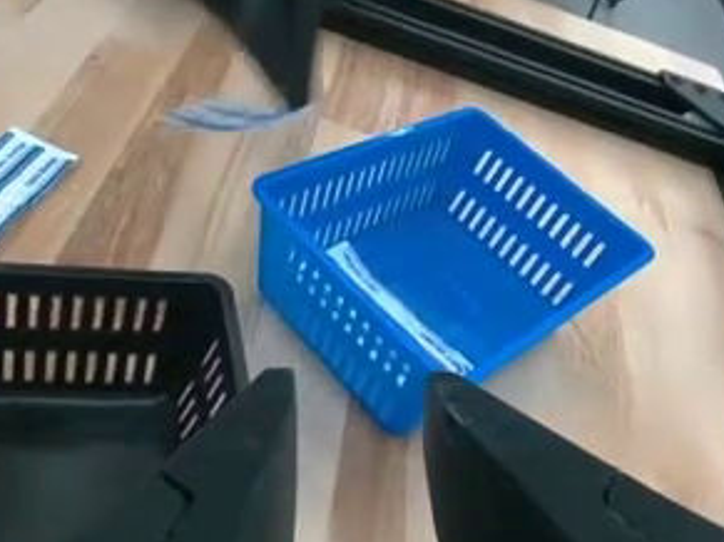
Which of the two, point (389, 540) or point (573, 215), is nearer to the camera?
point (389, 540)

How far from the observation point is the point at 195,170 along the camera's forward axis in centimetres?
39.2

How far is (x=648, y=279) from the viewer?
457 millimetres

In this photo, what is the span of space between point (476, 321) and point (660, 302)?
12.4 cm

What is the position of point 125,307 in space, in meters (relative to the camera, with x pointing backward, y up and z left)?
(-0.265, -0.012, 0.080)

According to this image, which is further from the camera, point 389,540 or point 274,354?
point 274,354

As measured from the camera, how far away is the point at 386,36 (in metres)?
0.540

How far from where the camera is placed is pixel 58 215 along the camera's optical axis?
1.115 ft

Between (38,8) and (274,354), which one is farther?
(38,8)

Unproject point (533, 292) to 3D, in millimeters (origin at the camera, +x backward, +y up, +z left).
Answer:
(-406, -10, -83)

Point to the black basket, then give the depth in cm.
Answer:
(26, 423), 26.7 cm

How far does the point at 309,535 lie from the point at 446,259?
0.558ft

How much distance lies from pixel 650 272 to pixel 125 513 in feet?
1.426

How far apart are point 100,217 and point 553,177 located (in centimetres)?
21.0

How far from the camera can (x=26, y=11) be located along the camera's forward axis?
0.440 m

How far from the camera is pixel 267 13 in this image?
28.8 centimetres

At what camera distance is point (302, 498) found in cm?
28.7

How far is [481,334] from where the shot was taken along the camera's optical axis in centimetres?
37.5

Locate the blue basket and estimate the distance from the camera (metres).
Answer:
(456, 262), 0.405 metres
